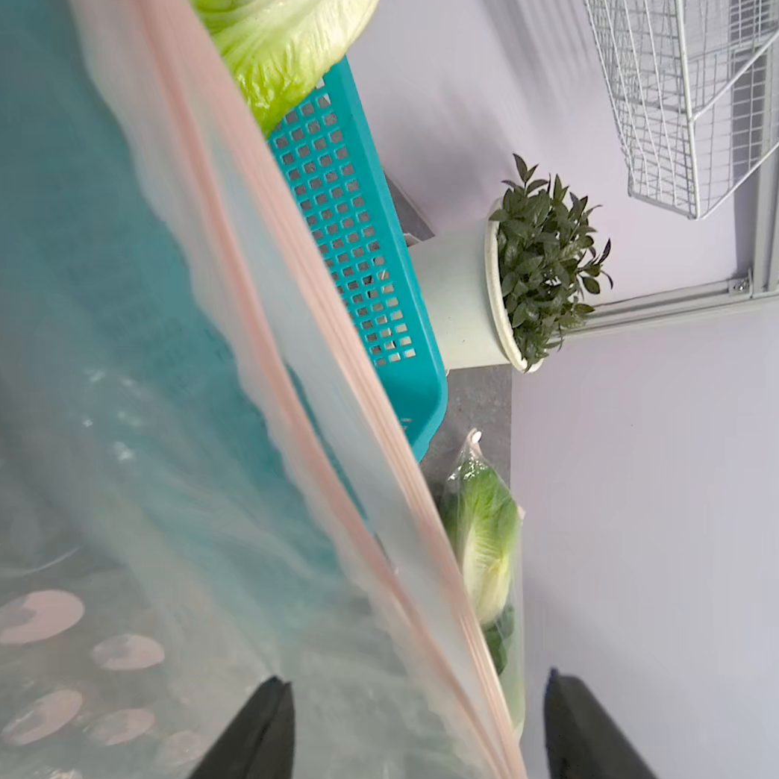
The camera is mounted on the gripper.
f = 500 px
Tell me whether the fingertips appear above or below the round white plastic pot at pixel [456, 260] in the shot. Below.
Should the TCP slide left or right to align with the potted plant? Right.
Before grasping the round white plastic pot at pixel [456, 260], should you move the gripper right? Yes.
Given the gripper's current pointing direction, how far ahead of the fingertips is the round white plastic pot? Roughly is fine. Approximately 44 cm.
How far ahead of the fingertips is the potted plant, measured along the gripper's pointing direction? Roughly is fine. Approximately 41 cm.
